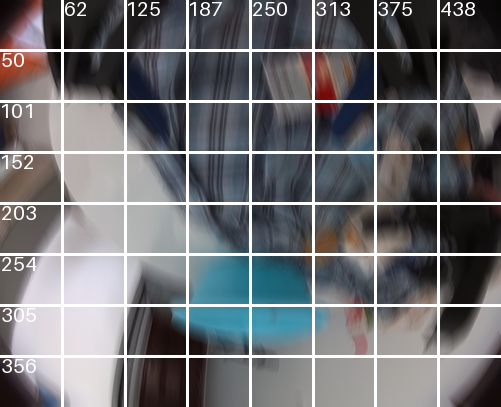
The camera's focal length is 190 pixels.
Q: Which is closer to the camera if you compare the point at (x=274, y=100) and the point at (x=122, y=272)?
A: The point at (x=274, y=100).
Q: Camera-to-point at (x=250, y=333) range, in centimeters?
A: About 40.3 centimeters.
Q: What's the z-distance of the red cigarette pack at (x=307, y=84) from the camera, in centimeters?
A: About 14.1 centimeters.
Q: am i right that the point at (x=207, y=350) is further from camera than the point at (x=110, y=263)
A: Yes.
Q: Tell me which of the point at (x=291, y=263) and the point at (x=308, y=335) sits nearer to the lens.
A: The point at (x=291, y=263).
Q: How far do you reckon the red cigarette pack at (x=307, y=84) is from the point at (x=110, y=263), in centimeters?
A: About 170.0 centimeters.
